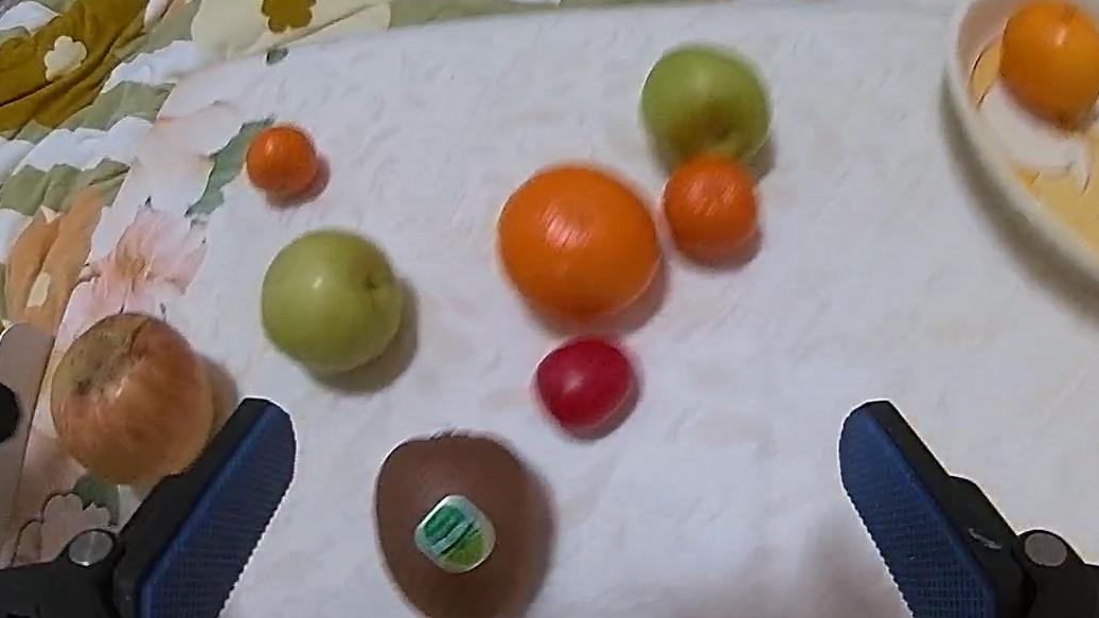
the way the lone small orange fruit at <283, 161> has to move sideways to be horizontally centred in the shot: right.
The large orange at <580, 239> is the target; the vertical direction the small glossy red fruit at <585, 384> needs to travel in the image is up.
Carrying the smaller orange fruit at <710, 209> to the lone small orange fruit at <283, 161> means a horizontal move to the left in the frame.
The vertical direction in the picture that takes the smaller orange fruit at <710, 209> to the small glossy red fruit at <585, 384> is down.
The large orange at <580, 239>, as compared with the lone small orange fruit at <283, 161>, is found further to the right in the image.
